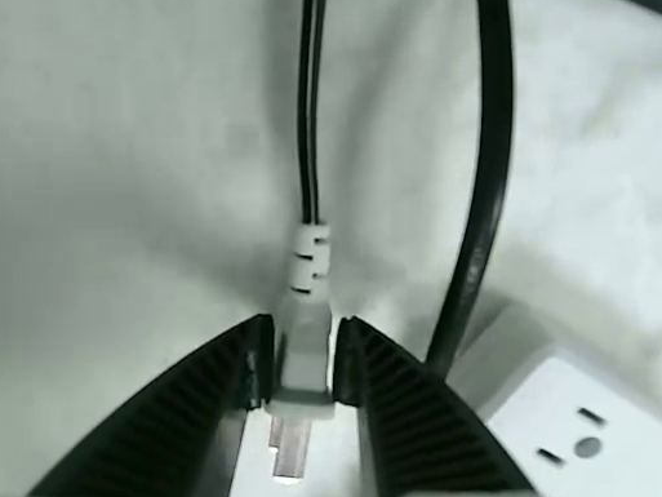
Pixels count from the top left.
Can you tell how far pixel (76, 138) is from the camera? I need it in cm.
11.2
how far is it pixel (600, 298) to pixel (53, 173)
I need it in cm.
11.7
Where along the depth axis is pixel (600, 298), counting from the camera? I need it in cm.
12.8
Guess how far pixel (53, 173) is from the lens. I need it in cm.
11.4
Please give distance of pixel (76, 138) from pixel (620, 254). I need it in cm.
11.3
